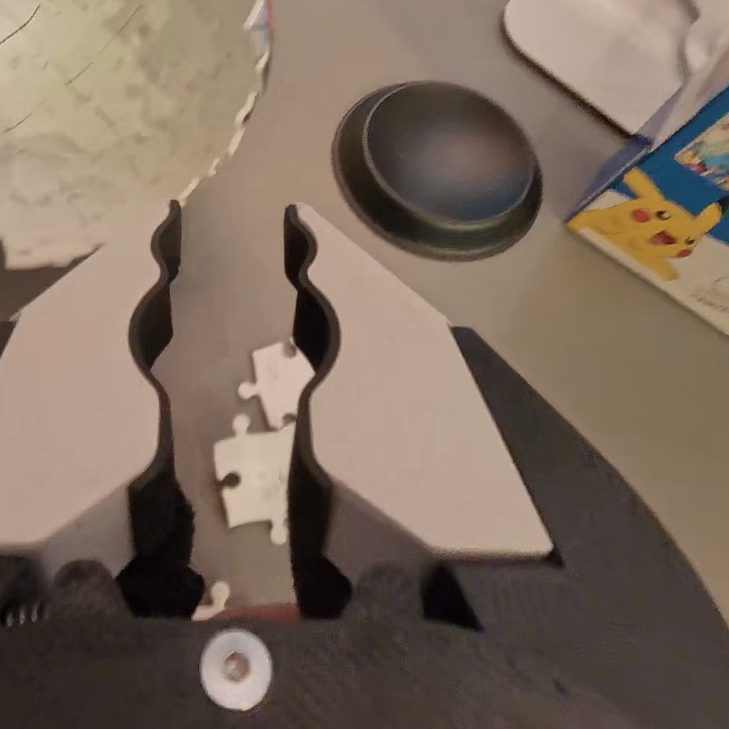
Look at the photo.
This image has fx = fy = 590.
is the spot at pixel (557, 222) closer than 400 millimetres to the camera
yes
is the spot at pixel (281, 96) closer than 200 millimetres to the camera
no
is the spot at pixel (621, 438) closer than 500 millimetres to the camera
yes
